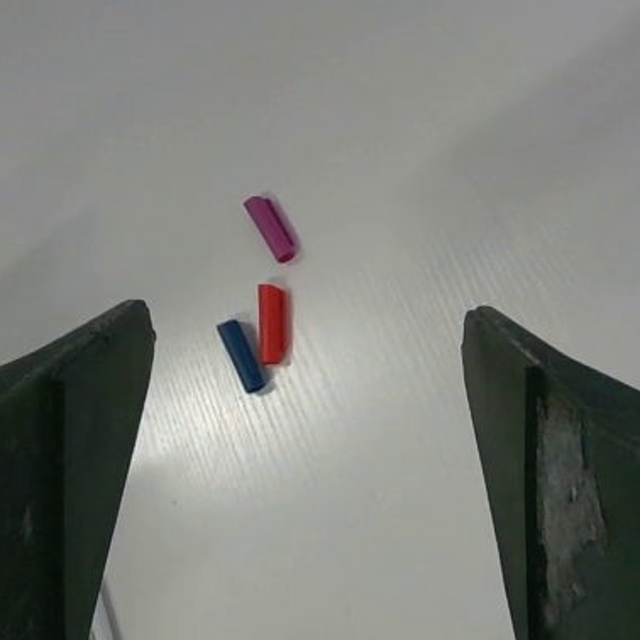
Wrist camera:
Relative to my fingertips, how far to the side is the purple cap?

left: 0.037 m

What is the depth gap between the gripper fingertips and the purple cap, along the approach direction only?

about 0.164 m

